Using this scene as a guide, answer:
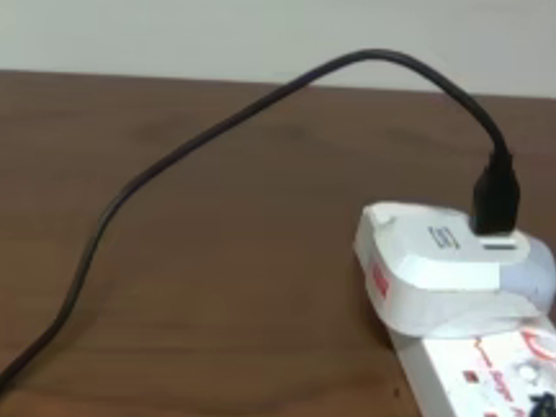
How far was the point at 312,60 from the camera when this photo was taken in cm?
62.7

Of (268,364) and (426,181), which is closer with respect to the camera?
(268,364)

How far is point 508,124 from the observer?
609 millimetres

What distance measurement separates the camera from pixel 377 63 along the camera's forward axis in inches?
25.27

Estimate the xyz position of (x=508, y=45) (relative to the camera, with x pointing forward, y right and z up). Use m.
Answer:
(0.647, 0.159, 0.117)

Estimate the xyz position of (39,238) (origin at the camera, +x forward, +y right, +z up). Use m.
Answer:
(0.410, -0.120, -0.015)

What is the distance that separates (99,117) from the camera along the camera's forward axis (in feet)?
1.763

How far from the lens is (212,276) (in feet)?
1.322

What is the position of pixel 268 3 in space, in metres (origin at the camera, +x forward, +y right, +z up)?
(0.600, -0.009, 0.144)

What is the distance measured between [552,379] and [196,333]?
138 mm

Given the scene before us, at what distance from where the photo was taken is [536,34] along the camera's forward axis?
64.6 centimetres

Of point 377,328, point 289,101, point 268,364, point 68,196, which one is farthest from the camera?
point 289,101

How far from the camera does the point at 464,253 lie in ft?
1.132

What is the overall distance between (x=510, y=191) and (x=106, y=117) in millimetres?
275

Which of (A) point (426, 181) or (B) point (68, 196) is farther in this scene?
(A) point (426, 181)

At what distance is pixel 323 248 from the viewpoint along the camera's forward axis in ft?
1.435

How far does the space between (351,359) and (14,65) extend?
35.5cm

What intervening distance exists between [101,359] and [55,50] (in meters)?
0.316

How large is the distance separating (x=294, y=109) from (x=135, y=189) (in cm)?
16.6

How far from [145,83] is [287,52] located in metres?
0.106

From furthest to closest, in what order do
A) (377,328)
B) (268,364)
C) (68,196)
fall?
(68,196) → (377,328) → (268,364)

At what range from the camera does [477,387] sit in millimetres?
334
